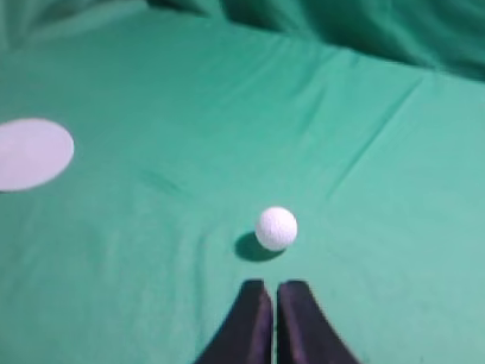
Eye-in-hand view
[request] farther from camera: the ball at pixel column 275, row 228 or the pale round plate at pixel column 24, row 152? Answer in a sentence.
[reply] Comparing the ball at pixel column 275, row 228 with the pale round plate at pixel column 24, row 152, the object at greater depth is the pale round plate.
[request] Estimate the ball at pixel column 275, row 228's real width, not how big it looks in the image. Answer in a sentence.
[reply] Measured across, the ball at pixel column 275, row 228 comes to 0.04 m.
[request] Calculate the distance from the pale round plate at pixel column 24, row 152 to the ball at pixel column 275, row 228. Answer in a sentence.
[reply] As the crow flies, the pale round plate at pixel column 24, row 152 to the ball at pixel column 275, row 228 is 0.35 m.
